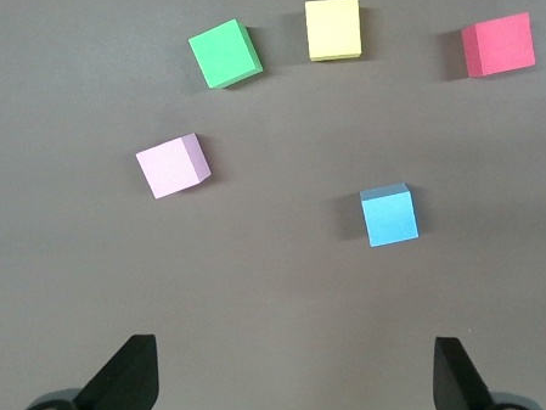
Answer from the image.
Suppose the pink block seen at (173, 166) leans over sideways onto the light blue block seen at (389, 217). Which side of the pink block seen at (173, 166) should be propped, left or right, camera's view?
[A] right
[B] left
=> [A] right
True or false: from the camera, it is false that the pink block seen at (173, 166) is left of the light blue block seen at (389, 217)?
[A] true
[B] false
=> [B] false
